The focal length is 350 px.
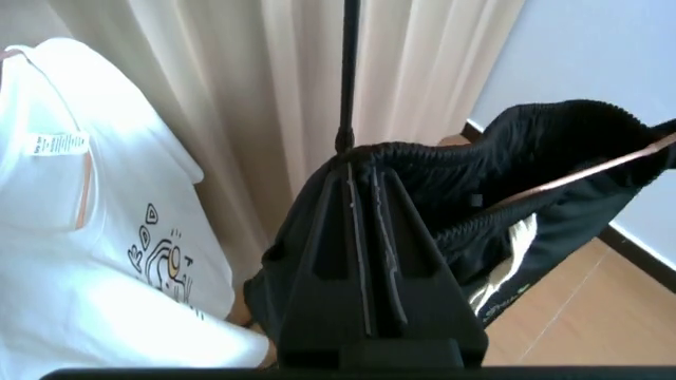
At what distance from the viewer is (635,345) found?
116.6 cm

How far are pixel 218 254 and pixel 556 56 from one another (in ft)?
4.174

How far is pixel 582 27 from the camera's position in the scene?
1.086 metres

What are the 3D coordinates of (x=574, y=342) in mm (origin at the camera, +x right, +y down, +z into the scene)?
(828, 534, 1175)

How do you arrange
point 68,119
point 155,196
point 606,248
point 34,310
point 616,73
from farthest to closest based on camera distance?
1. point 606,248
2. point 616,73
3. point 155,196
4. point 68,119
5. point 34,310

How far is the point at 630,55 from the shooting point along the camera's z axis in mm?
1017

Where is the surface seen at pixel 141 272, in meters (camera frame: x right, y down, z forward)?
(-0.256, 0.112, 0.454)

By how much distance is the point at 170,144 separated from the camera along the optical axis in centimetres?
57.6

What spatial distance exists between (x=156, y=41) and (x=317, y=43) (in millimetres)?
330

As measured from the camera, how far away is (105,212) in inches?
14.79

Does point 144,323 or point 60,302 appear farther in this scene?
point 144,323

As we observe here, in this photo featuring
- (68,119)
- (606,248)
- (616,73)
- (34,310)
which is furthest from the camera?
(606,248)

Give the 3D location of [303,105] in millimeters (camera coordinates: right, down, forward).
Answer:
(-76, -205, 846)

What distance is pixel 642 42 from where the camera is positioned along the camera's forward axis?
3.222 ft

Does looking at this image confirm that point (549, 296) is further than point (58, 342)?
Yes

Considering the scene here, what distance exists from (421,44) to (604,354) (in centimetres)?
119.1

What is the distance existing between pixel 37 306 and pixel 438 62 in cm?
106.5

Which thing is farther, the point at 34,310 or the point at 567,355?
the point at 567,355

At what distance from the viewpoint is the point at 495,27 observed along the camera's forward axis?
3.667 feet

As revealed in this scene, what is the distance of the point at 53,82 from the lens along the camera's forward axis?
35.3 centimetres

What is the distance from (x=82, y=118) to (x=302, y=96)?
1.659ft

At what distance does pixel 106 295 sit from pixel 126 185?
171 millimetres

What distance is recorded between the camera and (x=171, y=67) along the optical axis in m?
0.565
